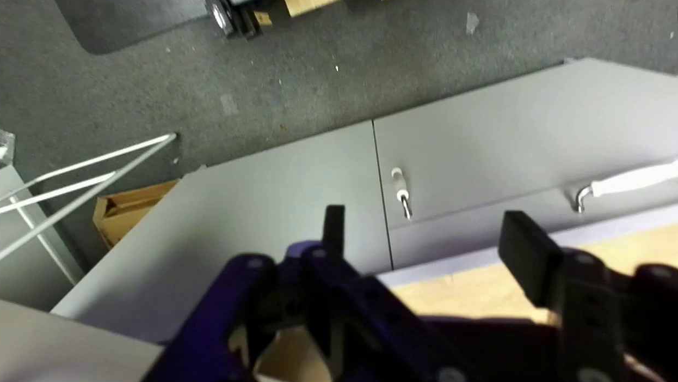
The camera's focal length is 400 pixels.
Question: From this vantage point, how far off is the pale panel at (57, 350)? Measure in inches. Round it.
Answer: 12 in

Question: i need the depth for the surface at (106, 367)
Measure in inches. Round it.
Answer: 12 in

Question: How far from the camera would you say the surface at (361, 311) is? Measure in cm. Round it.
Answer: 9 cm

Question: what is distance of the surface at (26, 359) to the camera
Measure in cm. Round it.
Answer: 29 cm

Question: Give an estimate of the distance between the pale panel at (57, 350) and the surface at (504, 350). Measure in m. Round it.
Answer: 0.34 m

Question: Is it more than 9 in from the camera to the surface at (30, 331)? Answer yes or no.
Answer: yes

